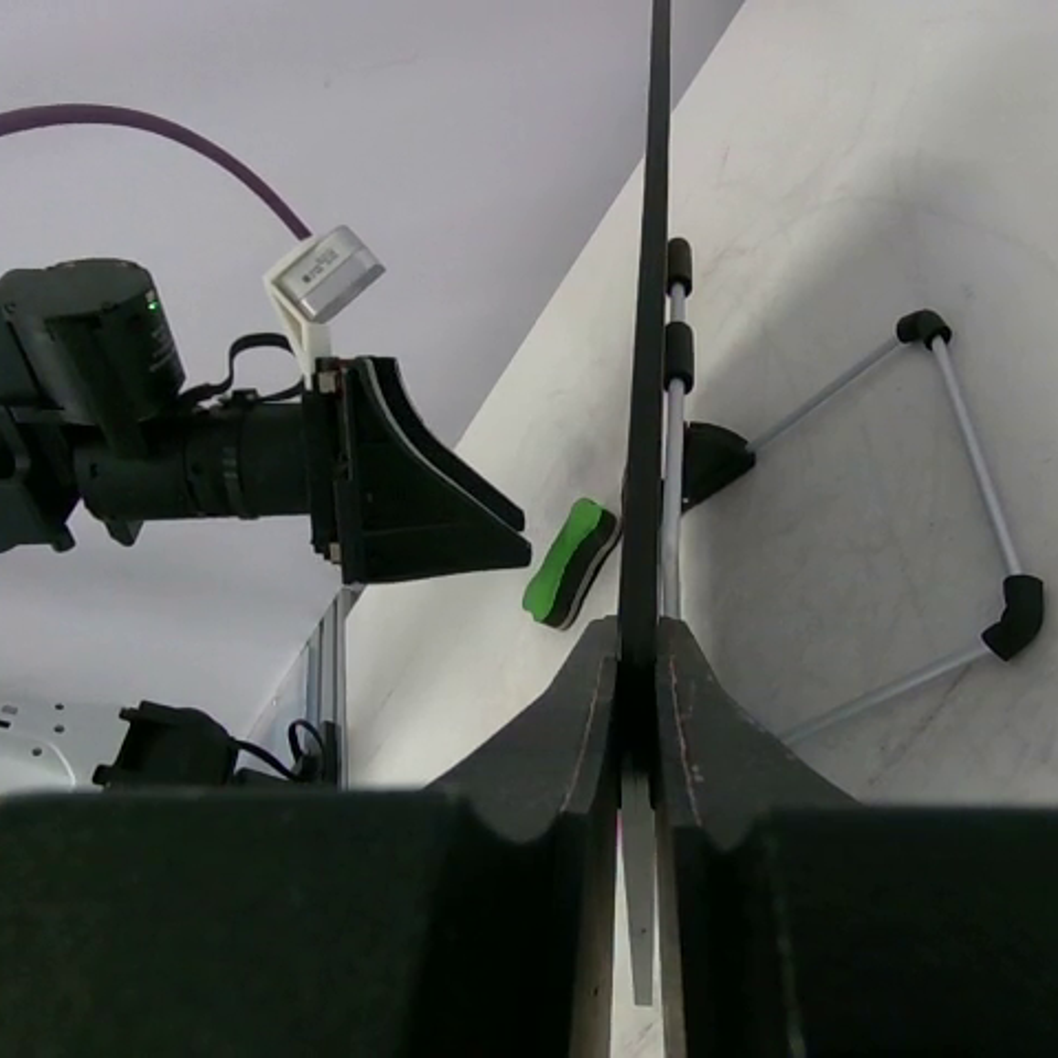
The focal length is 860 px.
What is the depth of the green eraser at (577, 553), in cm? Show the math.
Real span ≈ 7.0 cm
Opposite edges: (540, 622), (603, 508)
Apparent span = √((603 − 540)² + (622 − 508)²) = 130 px
Depth = focal length × real span / apparent span = 860 × 7.0 / 130 = 46.3 cm
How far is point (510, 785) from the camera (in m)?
0.08
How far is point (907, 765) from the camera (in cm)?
26.4
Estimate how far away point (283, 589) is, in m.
0.88
